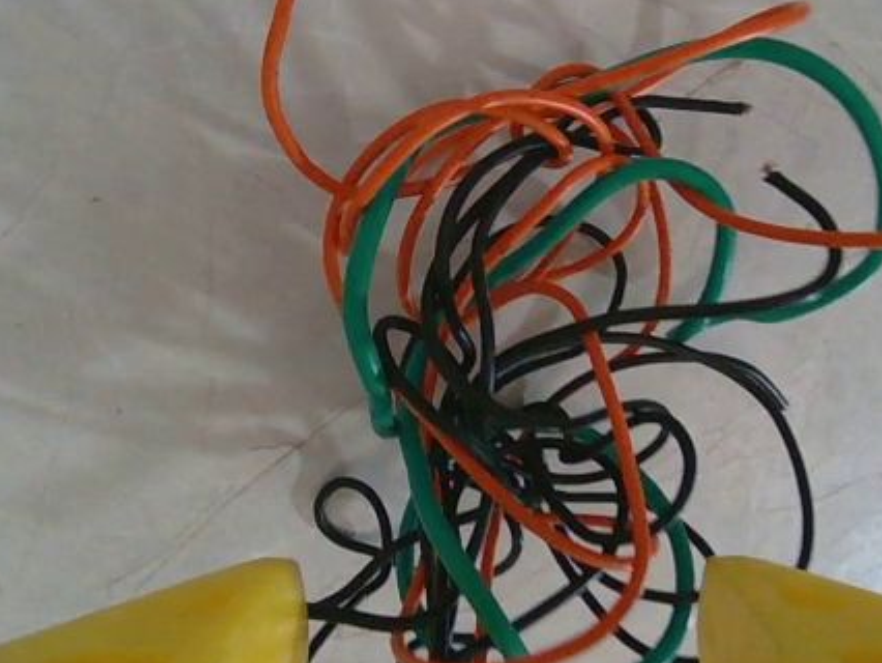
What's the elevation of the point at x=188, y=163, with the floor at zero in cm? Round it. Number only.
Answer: 0
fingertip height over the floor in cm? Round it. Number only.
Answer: 5
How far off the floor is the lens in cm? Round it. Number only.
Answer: 12
